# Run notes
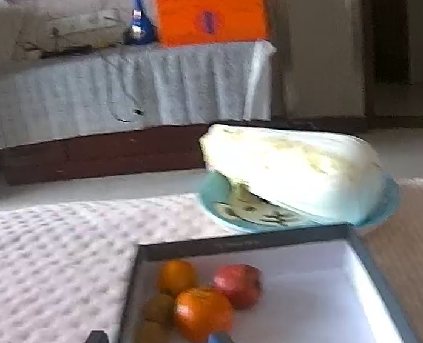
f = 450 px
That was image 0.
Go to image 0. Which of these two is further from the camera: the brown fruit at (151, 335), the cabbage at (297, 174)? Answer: The cabbage.
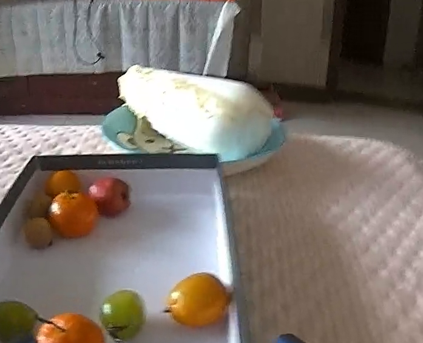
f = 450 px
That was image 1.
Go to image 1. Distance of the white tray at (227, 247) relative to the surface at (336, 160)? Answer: 27.0 cm.
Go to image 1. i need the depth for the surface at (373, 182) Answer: 48.0 cm.
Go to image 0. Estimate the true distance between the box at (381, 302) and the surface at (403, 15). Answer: 333.6 cm.
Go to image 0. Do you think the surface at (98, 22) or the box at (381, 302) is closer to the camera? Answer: The box at (381, 302).
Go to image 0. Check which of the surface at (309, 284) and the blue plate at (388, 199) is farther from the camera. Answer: The blue plate at (388, 199).
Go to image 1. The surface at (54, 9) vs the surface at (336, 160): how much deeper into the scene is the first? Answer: 114.7 cm.
